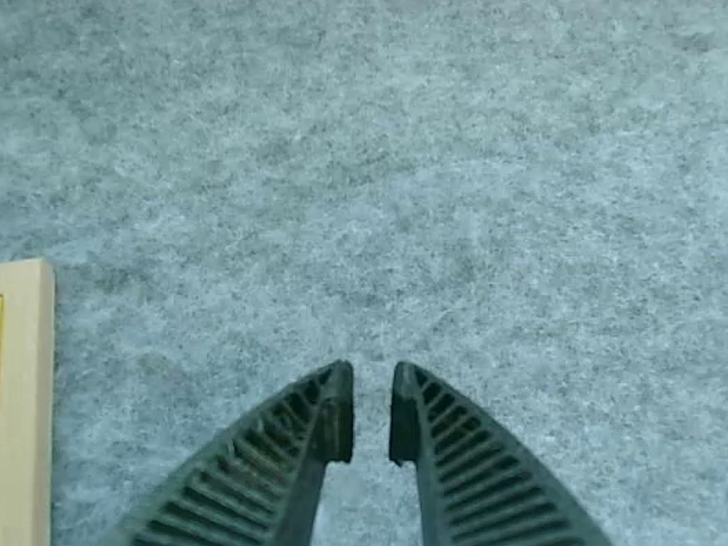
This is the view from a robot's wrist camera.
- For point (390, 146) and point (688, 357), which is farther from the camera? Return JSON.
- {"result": "point (390, 146)"}
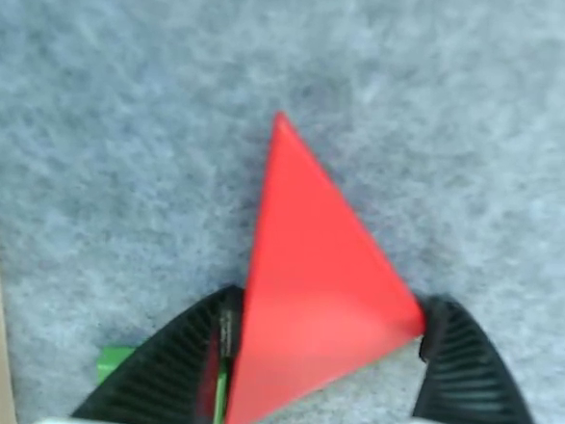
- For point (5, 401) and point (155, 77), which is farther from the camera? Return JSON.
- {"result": "point (5, 401)"}
